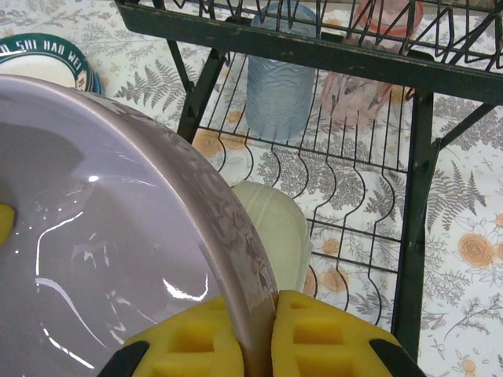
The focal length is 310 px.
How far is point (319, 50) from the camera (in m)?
0.170
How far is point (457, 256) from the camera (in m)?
0.367
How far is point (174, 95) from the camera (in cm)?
45.5
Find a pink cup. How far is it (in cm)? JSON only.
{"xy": [357, 93], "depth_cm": 36.4}
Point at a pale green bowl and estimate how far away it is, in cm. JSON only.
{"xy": [274, 228], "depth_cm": 21.8}
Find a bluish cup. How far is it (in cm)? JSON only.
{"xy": [281, 78], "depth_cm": 30.7}
